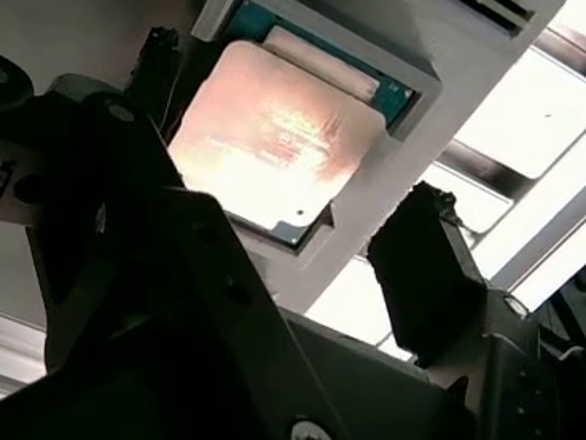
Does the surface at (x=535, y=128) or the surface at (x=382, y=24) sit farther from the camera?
The surface at (x=535, y=128).
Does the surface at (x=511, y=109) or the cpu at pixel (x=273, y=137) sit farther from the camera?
The surface at (x=511, y=109).
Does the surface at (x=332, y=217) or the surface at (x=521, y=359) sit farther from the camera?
The surface at (x=332, y=217).
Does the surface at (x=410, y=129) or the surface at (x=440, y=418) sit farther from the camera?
The surface at (x=410, y=129).
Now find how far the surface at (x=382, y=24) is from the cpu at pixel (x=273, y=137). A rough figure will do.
Approx. 4 cm.
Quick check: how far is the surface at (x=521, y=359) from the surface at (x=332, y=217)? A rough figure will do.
Approx. 8 cm.
